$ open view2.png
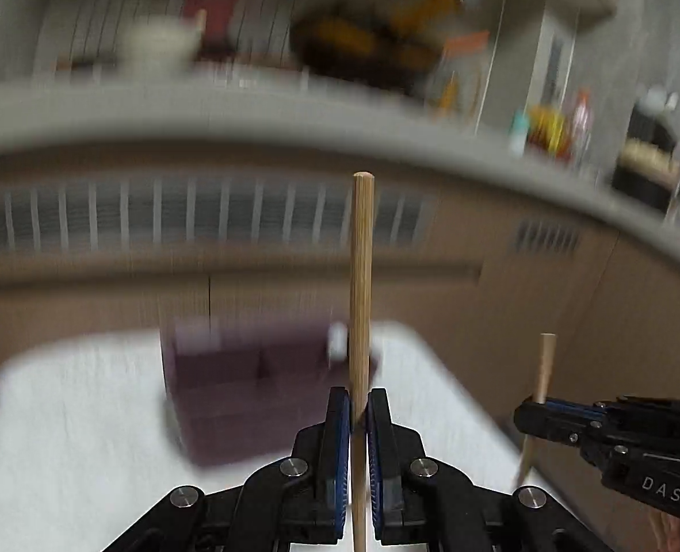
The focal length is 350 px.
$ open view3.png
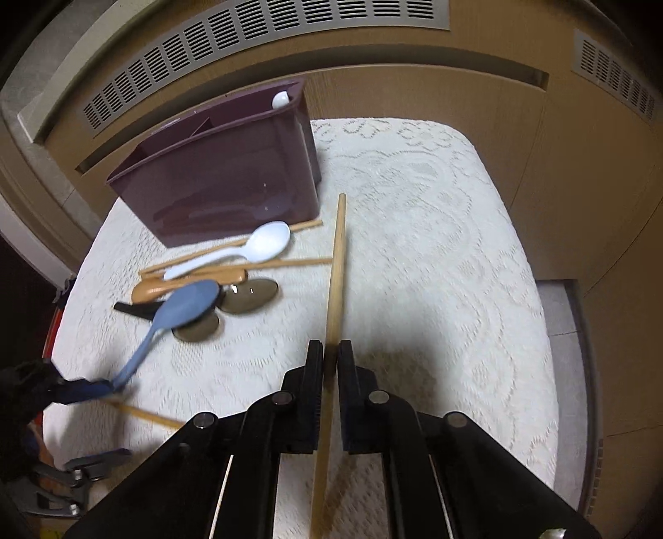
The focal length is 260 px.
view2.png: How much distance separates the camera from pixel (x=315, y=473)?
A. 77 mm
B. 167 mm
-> A
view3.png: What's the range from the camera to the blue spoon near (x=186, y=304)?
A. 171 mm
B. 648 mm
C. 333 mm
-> A
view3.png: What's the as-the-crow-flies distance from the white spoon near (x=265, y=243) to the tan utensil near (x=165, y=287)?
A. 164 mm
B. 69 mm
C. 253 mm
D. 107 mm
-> D
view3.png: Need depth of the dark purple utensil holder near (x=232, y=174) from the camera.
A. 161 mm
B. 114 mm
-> A
